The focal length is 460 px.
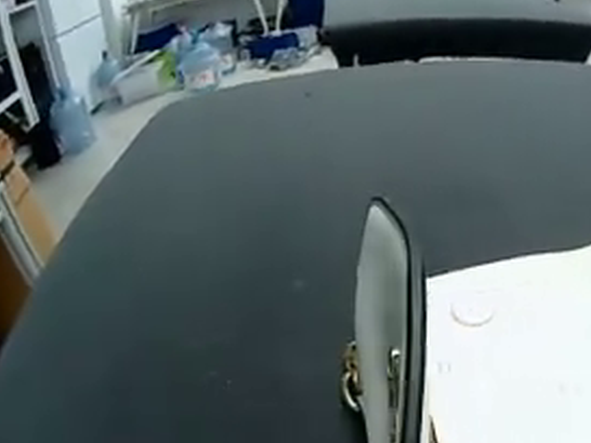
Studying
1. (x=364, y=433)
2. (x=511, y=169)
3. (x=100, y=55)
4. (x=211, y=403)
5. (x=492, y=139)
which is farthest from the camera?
(x=100, y=55)

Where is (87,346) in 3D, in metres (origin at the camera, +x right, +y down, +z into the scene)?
(-0.144, 0.075, 0.279)

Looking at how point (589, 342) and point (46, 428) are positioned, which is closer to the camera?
point (589, 342)

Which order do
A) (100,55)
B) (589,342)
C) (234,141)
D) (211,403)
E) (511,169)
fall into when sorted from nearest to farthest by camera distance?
(589,342), (211,403), (511,169), (234,141), (100,55)

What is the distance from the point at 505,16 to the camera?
912mm

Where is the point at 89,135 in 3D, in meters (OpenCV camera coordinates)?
(-1.601, -0.708, 3.247)

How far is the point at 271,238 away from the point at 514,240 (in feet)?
0.546

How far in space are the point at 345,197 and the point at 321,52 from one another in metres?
3.807

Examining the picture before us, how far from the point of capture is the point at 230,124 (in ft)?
1.768

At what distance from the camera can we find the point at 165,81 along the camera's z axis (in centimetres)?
373.8

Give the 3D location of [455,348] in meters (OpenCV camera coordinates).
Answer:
(0.063, 0.050, 0.169)

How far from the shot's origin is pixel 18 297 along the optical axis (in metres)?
0.857

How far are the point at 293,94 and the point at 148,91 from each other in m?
3.588

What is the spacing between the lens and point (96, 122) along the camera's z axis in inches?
148.10

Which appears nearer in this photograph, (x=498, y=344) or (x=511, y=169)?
(x=498, y=344)

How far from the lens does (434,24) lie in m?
0.937

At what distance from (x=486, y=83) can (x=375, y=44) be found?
0.519 metres

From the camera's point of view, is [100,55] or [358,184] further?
[100,55]

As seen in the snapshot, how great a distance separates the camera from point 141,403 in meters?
0.231

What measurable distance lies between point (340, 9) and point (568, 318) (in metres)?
1.196

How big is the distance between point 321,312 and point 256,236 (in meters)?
0.097

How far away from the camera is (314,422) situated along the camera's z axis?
198 mm

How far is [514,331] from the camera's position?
16.9cm
